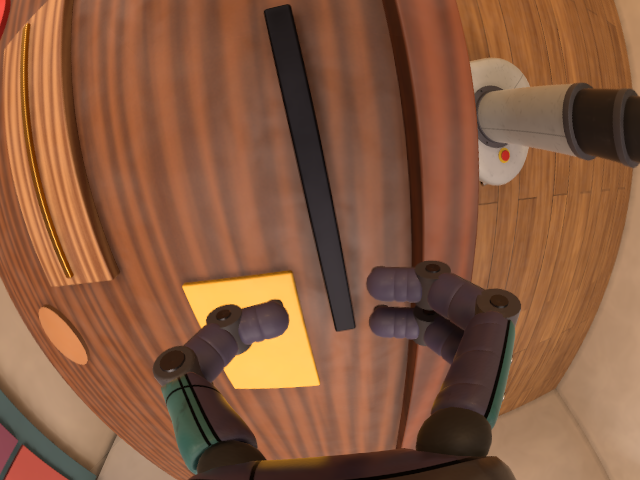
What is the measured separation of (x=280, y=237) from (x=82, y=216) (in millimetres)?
166

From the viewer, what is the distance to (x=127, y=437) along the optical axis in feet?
1.147

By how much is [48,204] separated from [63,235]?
0.033 meters

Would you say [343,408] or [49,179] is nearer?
[49,179]

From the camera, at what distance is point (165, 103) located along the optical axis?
0.458 feet

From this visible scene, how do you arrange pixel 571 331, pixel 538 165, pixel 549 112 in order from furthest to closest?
pixel 571 331 > pixel 538 165 > pixel 549 112

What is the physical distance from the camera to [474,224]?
0.149 m

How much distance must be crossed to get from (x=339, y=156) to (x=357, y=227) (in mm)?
48

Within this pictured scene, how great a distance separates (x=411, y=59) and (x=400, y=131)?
48 mm

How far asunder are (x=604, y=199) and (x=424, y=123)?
1.881 meters

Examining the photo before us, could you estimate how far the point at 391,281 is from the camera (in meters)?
0.072

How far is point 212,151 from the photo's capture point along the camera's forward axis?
0.154m

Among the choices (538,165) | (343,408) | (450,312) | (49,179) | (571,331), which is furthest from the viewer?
(571,331)

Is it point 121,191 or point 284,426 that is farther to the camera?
point 284,426

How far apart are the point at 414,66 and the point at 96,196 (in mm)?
243

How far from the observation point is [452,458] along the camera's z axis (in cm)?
2.3

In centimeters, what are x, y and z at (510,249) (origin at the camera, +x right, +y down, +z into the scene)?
(91.6, 4.6, 105.6)

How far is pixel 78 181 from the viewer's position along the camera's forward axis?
5.66 inches

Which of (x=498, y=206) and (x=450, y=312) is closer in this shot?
(x=450, y=312)

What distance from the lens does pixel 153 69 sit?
129 millimetres

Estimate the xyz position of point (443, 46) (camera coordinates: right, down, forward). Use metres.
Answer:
(0.068, -0.106, 0.108)

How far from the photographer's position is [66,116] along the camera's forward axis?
123 millimetres

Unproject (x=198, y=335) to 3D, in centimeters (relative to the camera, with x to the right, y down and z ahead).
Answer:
(-3.5, 2.7, 6.7)
